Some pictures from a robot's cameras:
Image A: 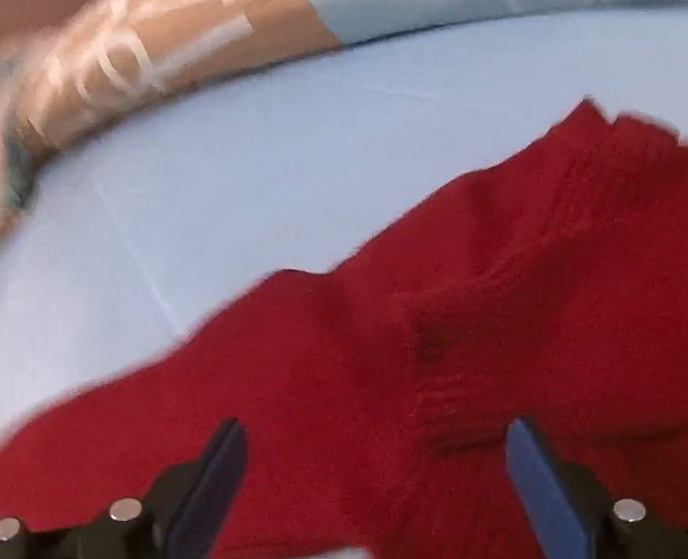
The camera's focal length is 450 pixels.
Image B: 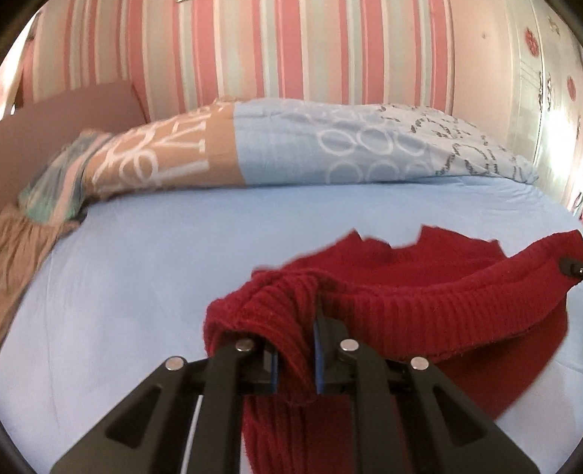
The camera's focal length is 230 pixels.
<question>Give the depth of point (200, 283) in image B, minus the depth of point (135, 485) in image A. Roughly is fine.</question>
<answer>8cm</answer>
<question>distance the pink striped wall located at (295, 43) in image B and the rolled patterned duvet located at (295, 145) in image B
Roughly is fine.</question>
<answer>Around 110cm</answer>
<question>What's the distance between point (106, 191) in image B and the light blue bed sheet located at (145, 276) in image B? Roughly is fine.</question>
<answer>Around 49cm</answer>
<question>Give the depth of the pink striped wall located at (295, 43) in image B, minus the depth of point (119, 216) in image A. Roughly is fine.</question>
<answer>61cm</answer>
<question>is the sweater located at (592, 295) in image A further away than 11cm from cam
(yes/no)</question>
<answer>Yes</answer>
